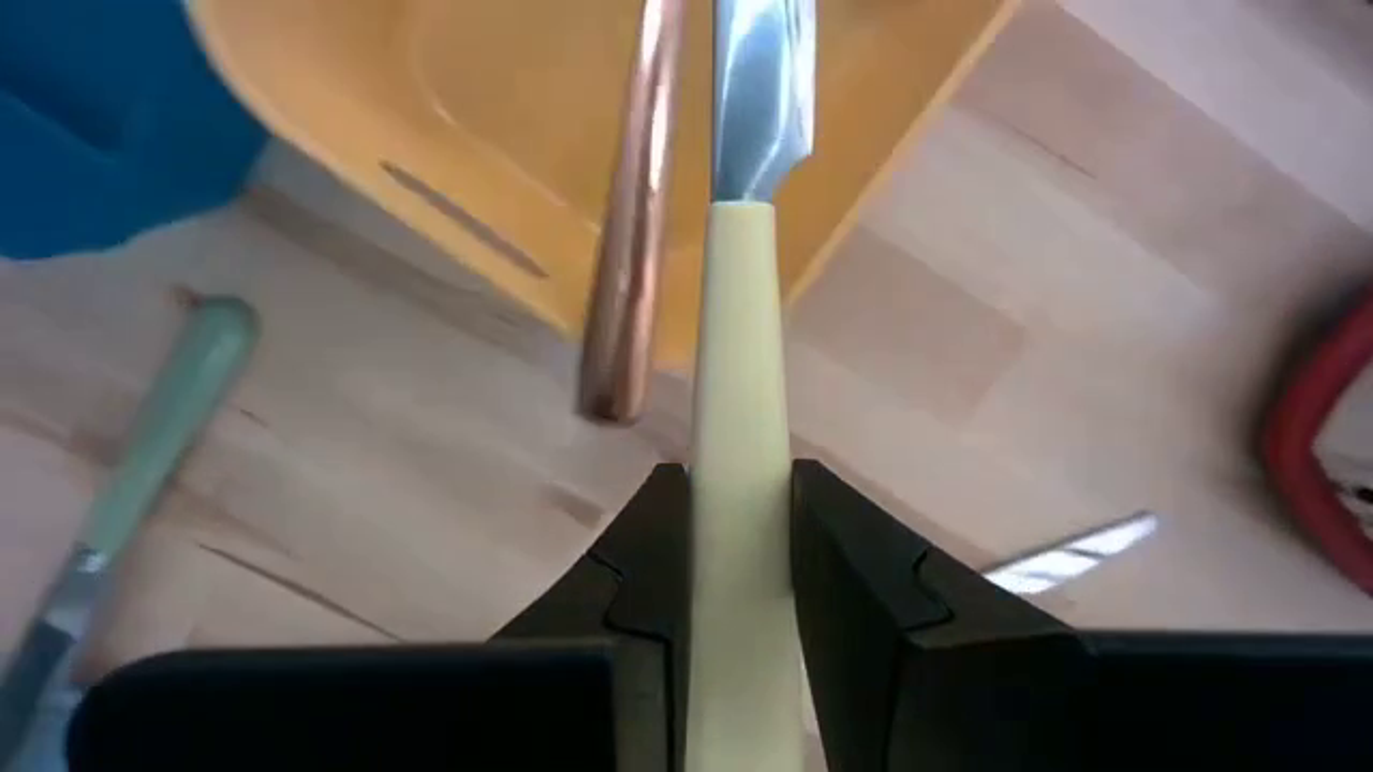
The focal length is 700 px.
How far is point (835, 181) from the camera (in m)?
0.170
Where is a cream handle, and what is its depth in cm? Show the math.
Pixel: (745, 736)
Edge pixels: (691, 486), (788, 486)
Size in the image = 788 - 691 = 97 px
Real size ≈ 1.4 cm
Depth = focal length × real size / size in the image = 700 × 1.4 / 97 = 10.1 cm
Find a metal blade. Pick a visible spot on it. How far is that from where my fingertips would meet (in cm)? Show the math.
Where the fingertips would meet: at (750, 499), depth ≈ 10.9 cm
Metal blade: at (769, 140), depth ≈ 10.4 cm
Forward = object depth - fingertip depth = 10.4 - 10.9 = -0.5 cm
Right of the fingertips ≈ 0.2 cm
Down from the fingertips ≈ -5.4 cm
Distance = √(forward² + right² + down²) = √((-0.5)² + 0.2² + (-5.4)²) = 5.4 cm
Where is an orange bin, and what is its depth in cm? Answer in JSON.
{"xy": [451, 97], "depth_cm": 21.5}
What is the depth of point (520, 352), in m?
0.239
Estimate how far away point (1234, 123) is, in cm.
22.5
